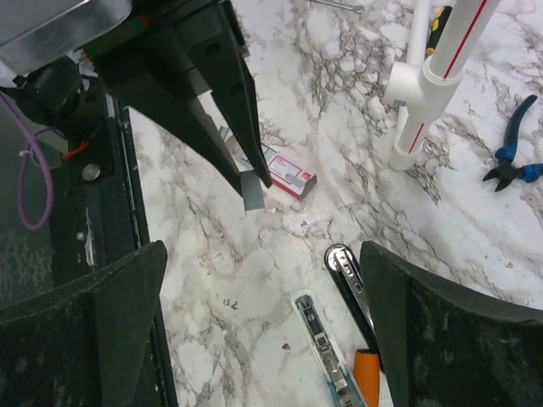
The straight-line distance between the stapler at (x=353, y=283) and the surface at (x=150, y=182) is 32 centimetres.
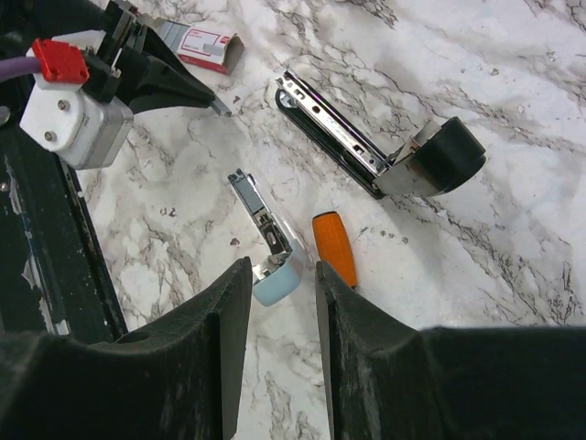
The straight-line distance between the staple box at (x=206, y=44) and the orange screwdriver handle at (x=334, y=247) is 26 centimetres.
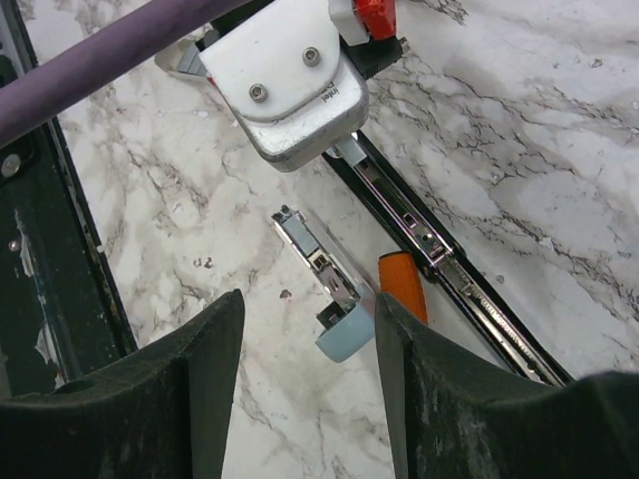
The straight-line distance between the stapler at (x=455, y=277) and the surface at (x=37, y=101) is 25 centimetres.
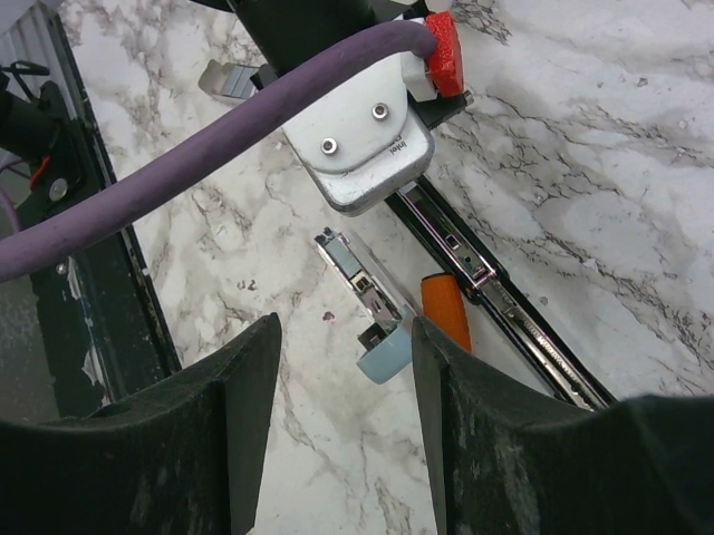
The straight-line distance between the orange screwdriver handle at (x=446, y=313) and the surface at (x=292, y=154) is 21 centimetres.
